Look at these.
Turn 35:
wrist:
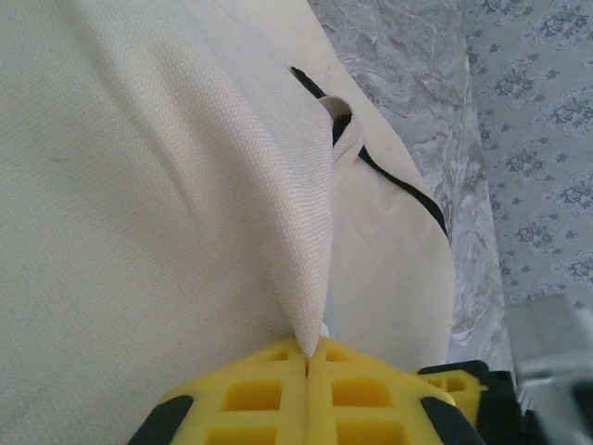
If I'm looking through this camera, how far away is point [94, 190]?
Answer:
~115 mm
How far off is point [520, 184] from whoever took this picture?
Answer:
~549 mm
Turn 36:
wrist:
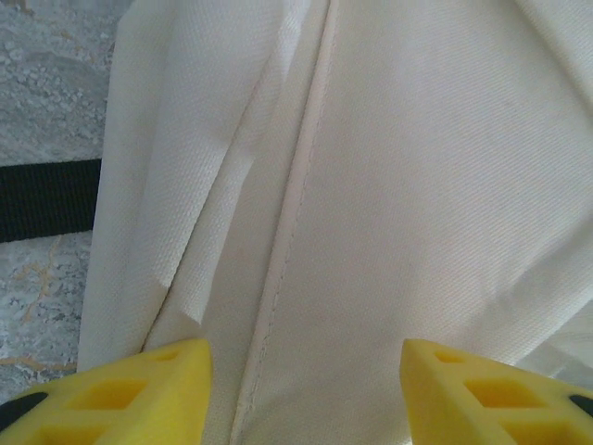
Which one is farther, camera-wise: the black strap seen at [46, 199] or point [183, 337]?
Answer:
the black strap seen at [46, 199]
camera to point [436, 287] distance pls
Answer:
~111 mm
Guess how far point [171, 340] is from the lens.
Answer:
~87 mm
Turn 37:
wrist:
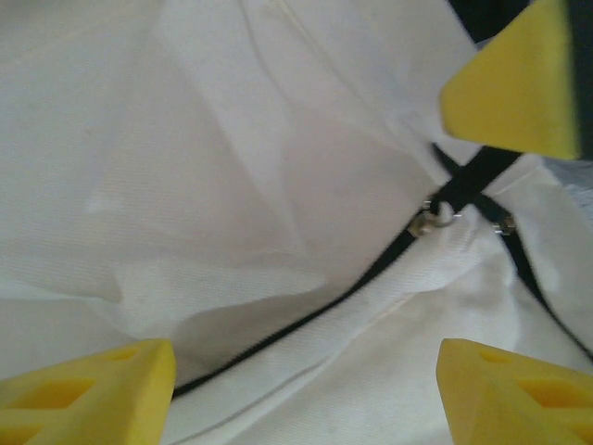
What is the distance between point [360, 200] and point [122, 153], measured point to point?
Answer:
~108 mm
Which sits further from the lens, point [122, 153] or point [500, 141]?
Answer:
point [122, 153]
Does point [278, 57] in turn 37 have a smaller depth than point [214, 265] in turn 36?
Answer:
no
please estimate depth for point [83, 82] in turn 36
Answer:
~128 mm
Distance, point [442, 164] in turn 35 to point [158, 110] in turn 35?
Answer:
~366 mm
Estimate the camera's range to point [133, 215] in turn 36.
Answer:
~96 mm
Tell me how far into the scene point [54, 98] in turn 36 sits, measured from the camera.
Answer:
~125 mm
